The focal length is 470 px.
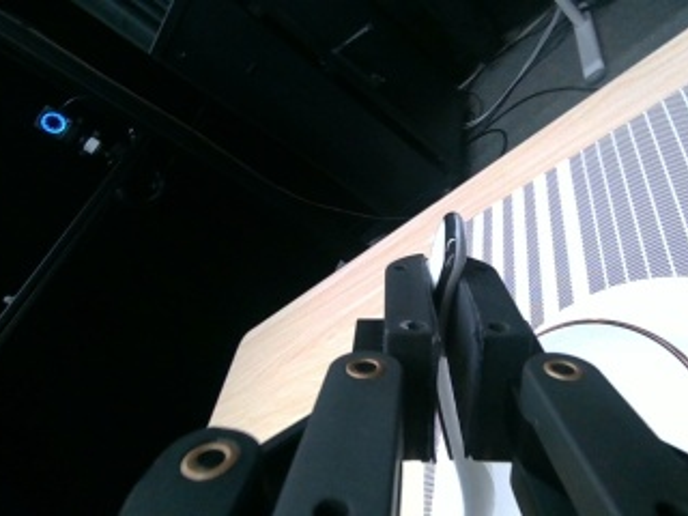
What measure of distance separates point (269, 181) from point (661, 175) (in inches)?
58.94

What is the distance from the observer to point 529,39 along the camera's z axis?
203.8 centimetres

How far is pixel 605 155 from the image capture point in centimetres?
33.3

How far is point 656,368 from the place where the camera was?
165 mm

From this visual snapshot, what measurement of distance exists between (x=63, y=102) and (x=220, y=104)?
43.6 cm

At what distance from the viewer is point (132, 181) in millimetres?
1480

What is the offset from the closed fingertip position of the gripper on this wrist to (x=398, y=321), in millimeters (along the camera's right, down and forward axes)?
(-10, 5, -28)

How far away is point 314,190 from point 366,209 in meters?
0.206

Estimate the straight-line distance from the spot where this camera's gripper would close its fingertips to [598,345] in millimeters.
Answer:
123

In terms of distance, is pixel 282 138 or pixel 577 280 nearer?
pixel 577 280

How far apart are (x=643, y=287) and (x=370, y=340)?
8.33 inches

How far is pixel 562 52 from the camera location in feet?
5.765

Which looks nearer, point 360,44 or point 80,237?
point 80,237

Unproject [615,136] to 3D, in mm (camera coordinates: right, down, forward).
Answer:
(205, -92, 333)

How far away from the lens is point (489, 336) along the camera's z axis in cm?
7.3

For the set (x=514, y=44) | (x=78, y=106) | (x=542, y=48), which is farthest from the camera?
(x=514, y=44)

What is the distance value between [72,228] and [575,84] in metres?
1.645

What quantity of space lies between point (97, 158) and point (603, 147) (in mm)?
1443

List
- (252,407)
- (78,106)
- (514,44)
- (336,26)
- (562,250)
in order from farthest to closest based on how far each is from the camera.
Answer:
(514,44), (336,26), (78,106), (252,407), (562,250)

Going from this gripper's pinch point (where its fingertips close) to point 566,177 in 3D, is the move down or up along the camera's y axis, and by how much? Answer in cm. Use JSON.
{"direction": "up", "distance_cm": 7.1}

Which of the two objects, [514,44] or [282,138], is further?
[514,44]

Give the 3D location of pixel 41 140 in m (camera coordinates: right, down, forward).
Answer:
(-0.820, -0.320, 1.352)

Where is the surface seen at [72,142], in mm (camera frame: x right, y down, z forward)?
(-770, -328, 1403)

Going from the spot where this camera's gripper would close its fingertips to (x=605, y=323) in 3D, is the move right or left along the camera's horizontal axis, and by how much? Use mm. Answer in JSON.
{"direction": "right", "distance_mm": 89}

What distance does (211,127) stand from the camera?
1612 mm

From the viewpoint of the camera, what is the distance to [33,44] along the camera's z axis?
1329 mm

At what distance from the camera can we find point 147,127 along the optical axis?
147.4 cm
